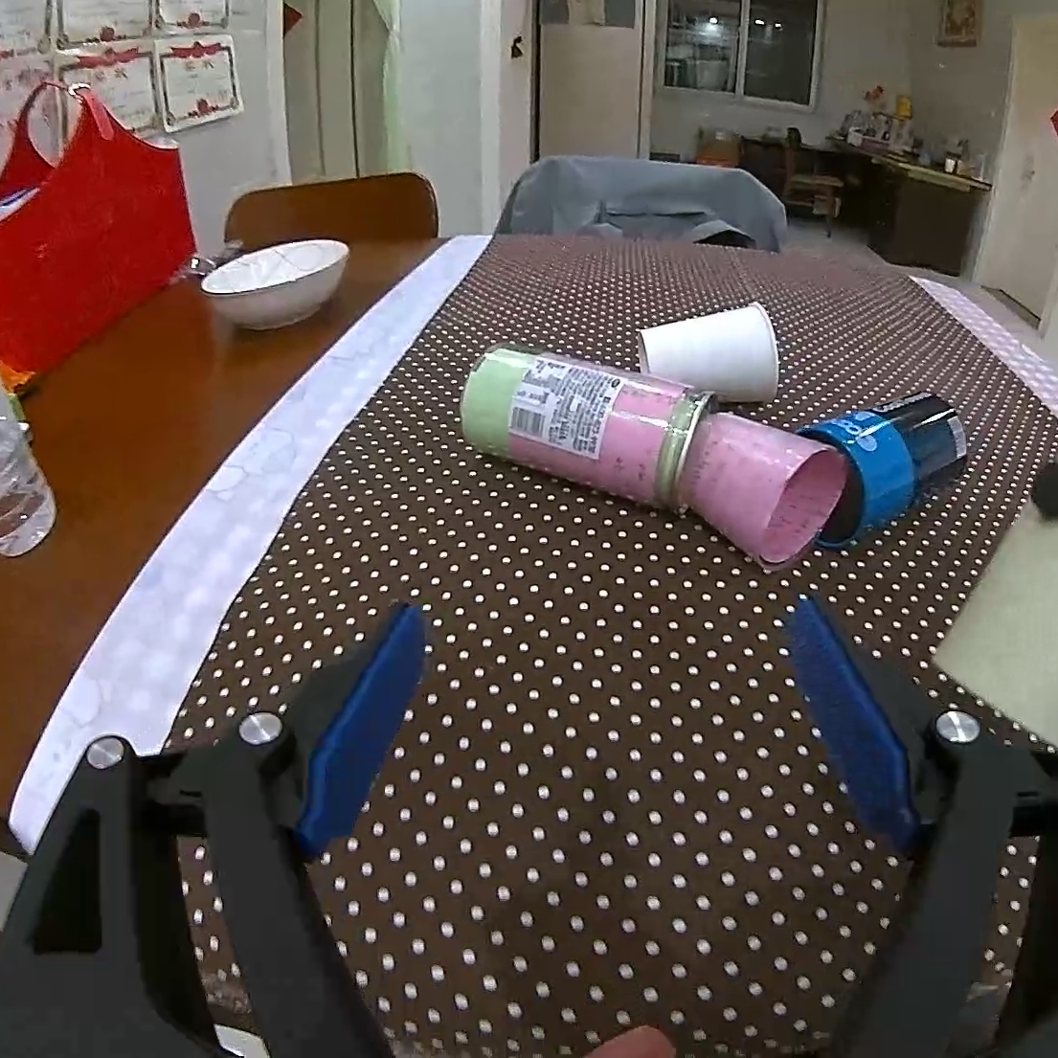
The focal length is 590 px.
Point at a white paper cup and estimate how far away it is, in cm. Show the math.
Location: (724, 350)
Opposite edges: (700, 317), (719, 396)
Span in pixels = √((719 − 700)² + (396 − 317)²) = 81 px
Physical span ≈ 5.5 cm
Depth = focal length × physical span ÷ span in pixels = 590 × 5.5 ÷ 81 = 40.1 cm
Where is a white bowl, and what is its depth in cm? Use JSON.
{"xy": [277, 286], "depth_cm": 47.9}
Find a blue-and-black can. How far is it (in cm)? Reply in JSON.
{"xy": [905, 450], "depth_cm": 27.9}
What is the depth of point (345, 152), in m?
1.948
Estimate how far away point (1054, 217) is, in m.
2.708
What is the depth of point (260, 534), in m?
0.286
